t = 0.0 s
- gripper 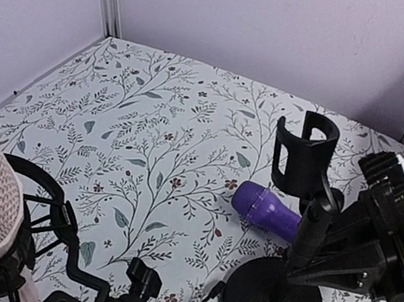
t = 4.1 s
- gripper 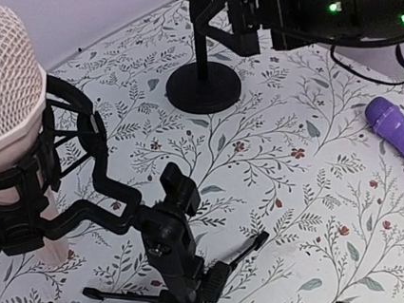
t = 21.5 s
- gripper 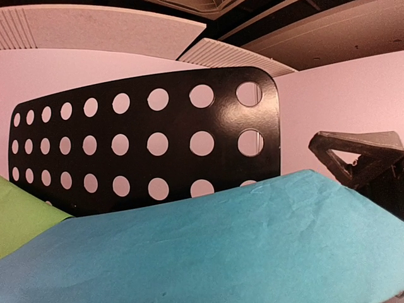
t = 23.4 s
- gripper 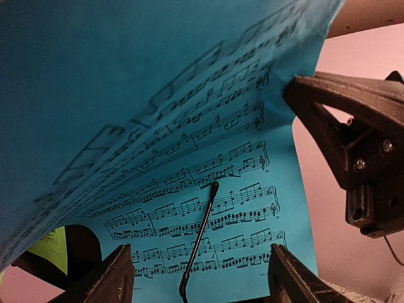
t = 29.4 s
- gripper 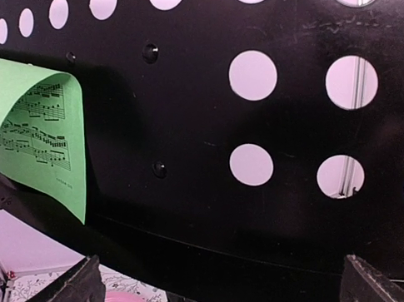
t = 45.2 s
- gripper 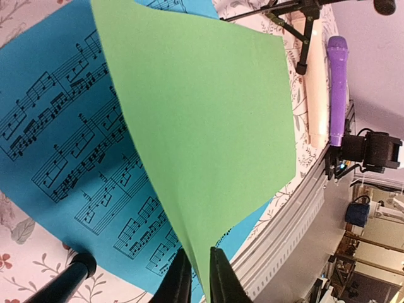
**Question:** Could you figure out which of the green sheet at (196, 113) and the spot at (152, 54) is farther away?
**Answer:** green sheet at (196, 113)

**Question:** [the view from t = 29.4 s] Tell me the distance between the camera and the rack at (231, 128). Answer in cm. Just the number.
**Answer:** 13.2

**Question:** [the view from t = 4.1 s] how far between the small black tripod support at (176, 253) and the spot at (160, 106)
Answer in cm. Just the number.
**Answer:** 35.5

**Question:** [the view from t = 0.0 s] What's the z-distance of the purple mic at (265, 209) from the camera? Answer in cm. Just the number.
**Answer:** 36.0

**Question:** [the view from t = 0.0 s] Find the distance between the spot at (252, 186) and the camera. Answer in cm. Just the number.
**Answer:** 37.7

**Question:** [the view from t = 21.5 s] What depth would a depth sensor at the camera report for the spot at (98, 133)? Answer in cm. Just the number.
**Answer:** 21.6

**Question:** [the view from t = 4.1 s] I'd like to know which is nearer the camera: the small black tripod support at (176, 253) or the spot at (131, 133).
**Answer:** small black tripod support at (176, 253)

